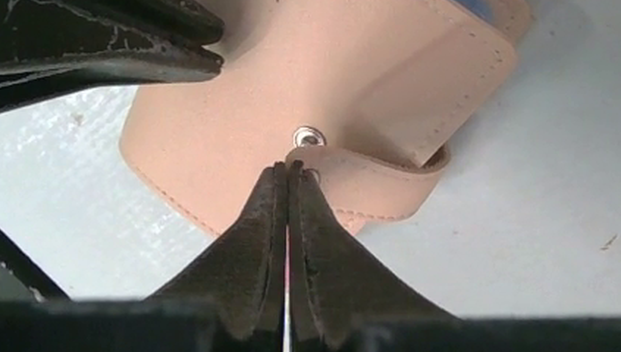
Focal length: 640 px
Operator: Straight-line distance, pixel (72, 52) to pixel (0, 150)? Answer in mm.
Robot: 157
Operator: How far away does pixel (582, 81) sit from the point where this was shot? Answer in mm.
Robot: 150
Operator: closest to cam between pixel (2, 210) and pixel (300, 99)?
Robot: pixel (300, 99)
